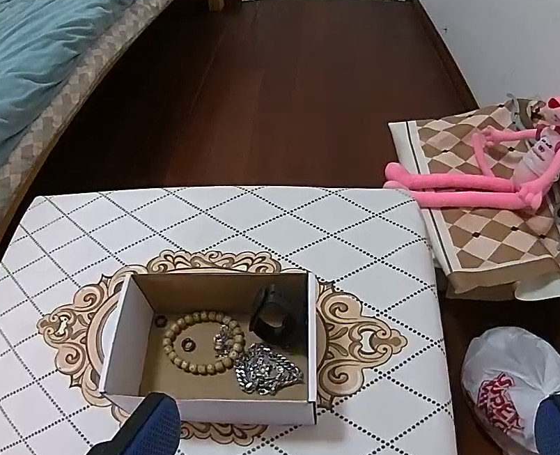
Which is the closer of the two, the open cardboard box located at [120, 337] or the checked cushion located at [499, 233]? Answer in a sentence.
The open cardboard box is nearer the lens.

the depth at the pink plush toy located at [538, 159]? Tell me briefly.
Roughly 0.725 meters.

Depth reading at pixel [198, 235]? Answer in a sentence.
Pixel [198, 235] sits about 0.513 meters away.

Is pixel [280, 248] further back in the scene than the white plastic bag located at [515, 394]? Reply YES or NO.
NO

Guess how far pixel [160, 218] is from the lens. Tell me briefly.
0.538 meters or so.

Which lies at a shorter distance from the camera: pixel [414, 434] or pixel [343, 240]? Answer in a sentence.
Pretty sure it's pixel [414, 434].

Along the viewing direction, how far away is pixel [144, 259]? Answer in a sentence.
The camera is 0.497 meters from pixel [144, 259].

